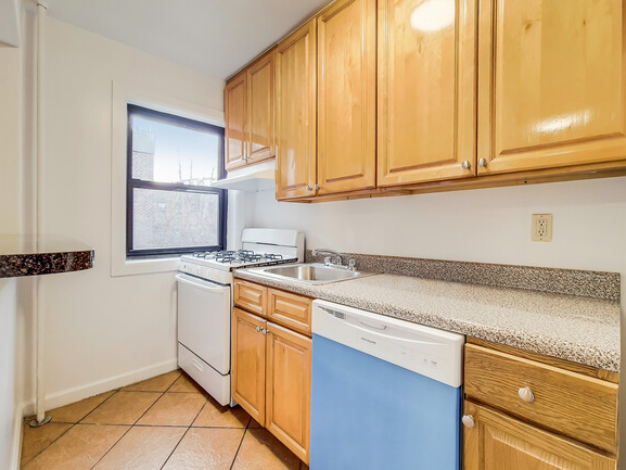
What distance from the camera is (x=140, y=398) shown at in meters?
2.05

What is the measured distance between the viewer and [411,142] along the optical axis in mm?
1327

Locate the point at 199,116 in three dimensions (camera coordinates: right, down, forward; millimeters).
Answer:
(-944, -984, 2540)

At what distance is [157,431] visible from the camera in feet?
5.67

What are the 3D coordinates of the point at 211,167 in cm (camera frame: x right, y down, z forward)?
(-92, -61, 278)

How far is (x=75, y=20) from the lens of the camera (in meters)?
1.91

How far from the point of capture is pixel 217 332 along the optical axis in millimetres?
1901

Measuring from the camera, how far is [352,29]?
1.55 meters

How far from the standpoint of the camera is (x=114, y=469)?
1.46 metres

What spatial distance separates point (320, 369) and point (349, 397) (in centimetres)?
17

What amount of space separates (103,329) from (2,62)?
165 centimetres

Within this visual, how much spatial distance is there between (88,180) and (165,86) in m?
0.91

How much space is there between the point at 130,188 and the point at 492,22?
241cm

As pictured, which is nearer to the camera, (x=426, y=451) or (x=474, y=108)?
(x=426, y=451)

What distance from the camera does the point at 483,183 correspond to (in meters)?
1.31

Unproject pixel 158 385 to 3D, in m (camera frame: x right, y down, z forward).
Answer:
(-1.11, 1.09, 2.21)

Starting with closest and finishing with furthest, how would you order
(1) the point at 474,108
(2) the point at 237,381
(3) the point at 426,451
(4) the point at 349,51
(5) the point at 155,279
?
(3) the point at 426,451 → (1) the point at 474,108 → (4) the point at 349,51 → (2) the point at 237,381 → (5) the point at 155,279

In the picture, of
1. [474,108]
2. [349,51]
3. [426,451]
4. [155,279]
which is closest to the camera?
[426,451]

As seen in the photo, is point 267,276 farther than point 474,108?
Yes

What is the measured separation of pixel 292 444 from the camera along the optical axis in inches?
57.0

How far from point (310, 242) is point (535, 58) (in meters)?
1.63

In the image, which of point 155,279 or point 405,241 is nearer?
point 405,241

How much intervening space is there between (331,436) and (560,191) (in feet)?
4.51
